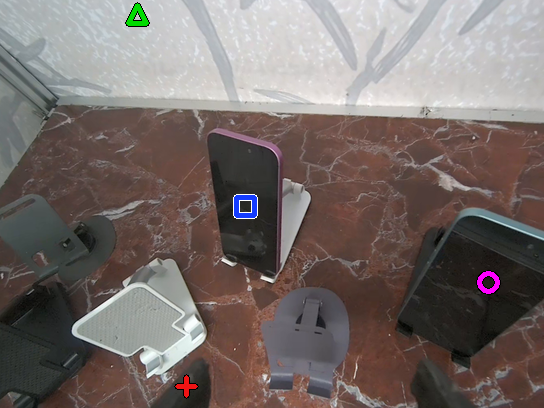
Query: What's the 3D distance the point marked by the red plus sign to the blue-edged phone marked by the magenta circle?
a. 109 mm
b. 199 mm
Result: b.
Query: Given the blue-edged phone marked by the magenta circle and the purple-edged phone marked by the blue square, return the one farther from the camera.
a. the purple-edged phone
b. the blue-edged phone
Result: a.
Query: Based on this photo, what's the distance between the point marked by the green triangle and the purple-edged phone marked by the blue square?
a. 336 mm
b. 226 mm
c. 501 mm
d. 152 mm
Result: a.
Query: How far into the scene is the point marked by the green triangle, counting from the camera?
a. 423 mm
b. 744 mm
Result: a.
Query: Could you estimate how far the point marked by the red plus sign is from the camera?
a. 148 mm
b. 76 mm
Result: b.
